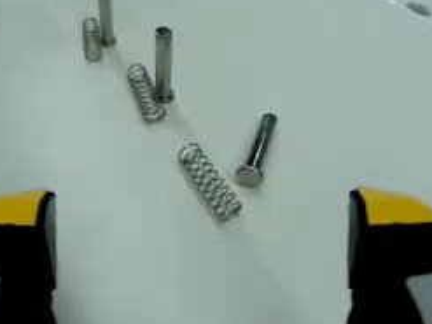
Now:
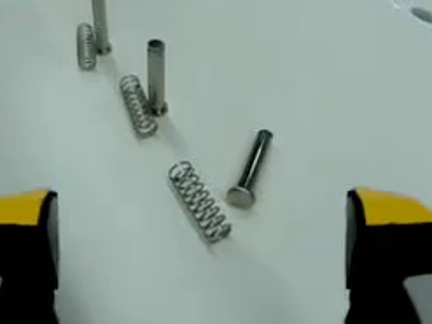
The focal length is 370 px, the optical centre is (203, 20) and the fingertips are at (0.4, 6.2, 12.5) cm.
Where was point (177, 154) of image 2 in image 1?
[185, 138]
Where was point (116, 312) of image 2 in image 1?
[116, 308]
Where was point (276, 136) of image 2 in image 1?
[280, 120]
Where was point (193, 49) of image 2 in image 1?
[197, 41]
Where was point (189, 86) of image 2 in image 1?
[195, 75]
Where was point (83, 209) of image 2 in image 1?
[87, 199]
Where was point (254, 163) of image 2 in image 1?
[261, 145]
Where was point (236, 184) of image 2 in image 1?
[245, 164]
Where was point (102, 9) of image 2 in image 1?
[108, 2]
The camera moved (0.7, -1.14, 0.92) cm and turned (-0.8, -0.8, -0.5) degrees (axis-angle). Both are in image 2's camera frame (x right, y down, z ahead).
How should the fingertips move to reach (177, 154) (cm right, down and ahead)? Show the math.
Match in image 1: (185, 138)
Lens distortion: too large to triangulate
Depth ≈ 22.9 cm
Right of the camera ≈ -1.7 cm
Down from the camera ≈ 8.7 cm
Offset = (right, down, depth) − fingertips = (-1.7, 8.7, 22.9) − (0.4, 6.2, 12.5) = (-2.1, 2.5, 10.4) cm
Between the fingers? no
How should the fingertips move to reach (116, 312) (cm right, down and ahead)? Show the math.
Match in image 1: (116, 308)
Lens distortion: too large to triangulate
Depth ≈ 13.4 cm
Right of the camera ≈ -4.2 cm
Down from the camera ≈ 14.1 cm
Offset = (right, down, depth) − fingertips = (-4.2, 14.1, 13.4) − (0.4, 6.2, 12.5) = (-4.6, 7.9, 0.9) cm
Between the fingers? no
